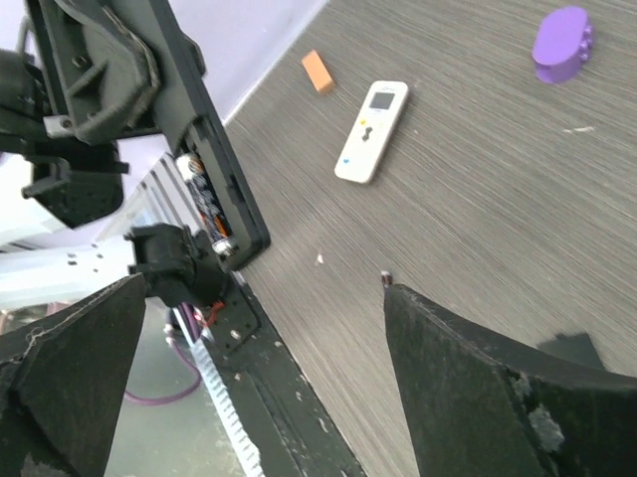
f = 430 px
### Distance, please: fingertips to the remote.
0.406m from the fingertips.

